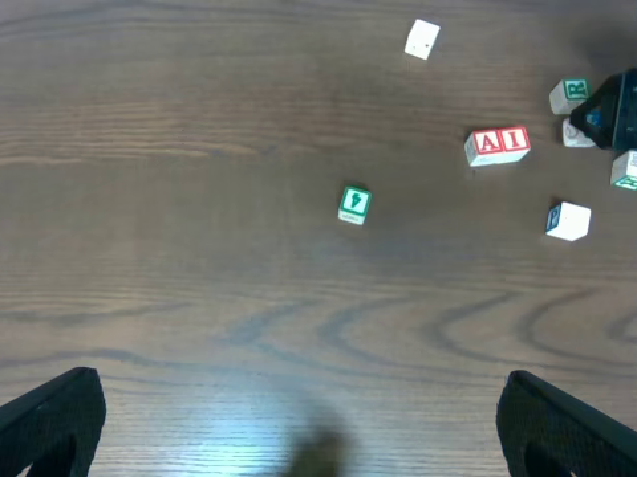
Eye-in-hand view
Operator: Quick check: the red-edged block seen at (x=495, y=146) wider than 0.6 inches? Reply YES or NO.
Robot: YES
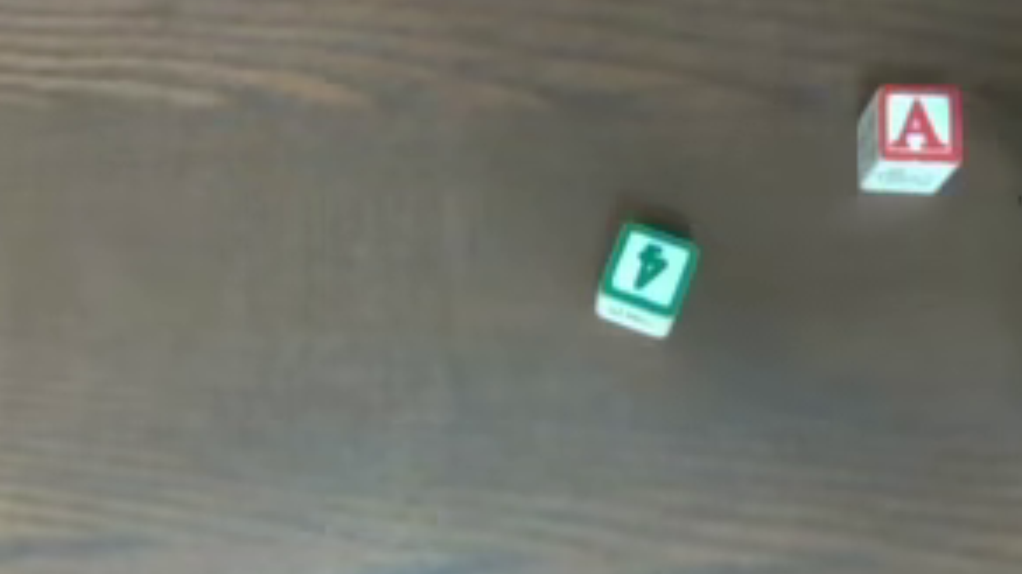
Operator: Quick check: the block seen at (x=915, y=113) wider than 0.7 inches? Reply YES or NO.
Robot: YES
